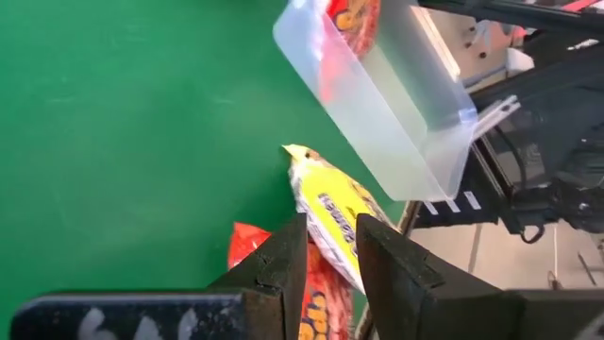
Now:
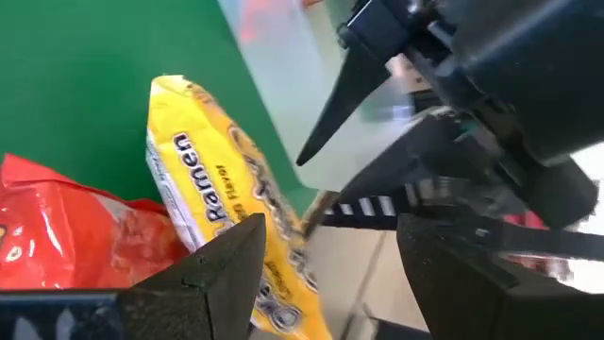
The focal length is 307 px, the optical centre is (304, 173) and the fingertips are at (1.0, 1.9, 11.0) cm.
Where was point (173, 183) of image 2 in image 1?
[319, 223]
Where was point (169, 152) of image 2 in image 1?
[316, 204]
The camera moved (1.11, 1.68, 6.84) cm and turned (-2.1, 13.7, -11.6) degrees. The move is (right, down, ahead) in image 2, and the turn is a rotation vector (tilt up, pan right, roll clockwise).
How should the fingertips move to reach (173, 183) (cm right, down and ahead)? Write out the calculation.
Match in image 1: (319, 223)
Lens distortion: small
Corrected for the turn = (319, 223) rotated by (2.1, -13.7, 11.6) degrees = (236, 207)
Parallax in x = 236 - 173 = 63 px
Pixels from centre = 236 - 304 = -68 px
Depth = (focal length * move right - pixels from centre * move ahead) / parallax = (307 * 1.11 - (-68) * 6.84) / 63 = (340.77 - (-465.12)) / 63 = 805.89 / 63 = 12.8 cm
Right of the camera = (x - centre x) * depth / focal length = (173 - 304) * 12.8 / 307 = -5.5 cm
Down from the camera = (y - centre y) * depth / focal length = (183 - 173) * 12.8 / 307 = 0.4 cm
From the fingertips = (right, down, depth) - fingertips = (-5.5, 0.4, 12.8) - (1.0, 1.9, 11.0) = (-6.5, -1.5, 1.8) cm
Between the fingers? no
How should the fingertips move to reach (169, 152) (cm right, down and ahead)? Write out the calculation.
Match in image 1: (316, 204)
Lens distortion: small
Corrected for the turn = (316, 204) rotated by (2.1, -13.7, 11.6) degrees = (237, 188)
Parallax in x = 237 - 169 = 68 px
Pixels from centre = 237 - 304 = -67 px
Depth = (focal length * move right - pixels from centre * move ahead) / parallax = (307 * 1.11 - (-67) * 6.84) / 68 = (340.77 - (-458.28)) / 68 = 799.05 / 68 = 11.8 cm
Right of the camera = (x - centre x) * depth / focal length = (169 - 304) * 11.8 / 307 = -5.2 cm
Down from the camera = (y - centre y) * depth / focal length = (152 - 173) * 11.8 / 307 = -0.8 cm
From the fingertips = (right, down, depth) - fingertips = (-5.2, -0.8, 11.8) - (1.0, 1.9, 11.0) = (-6.2, -2.7, 0.8) cm
Between the fingers? no
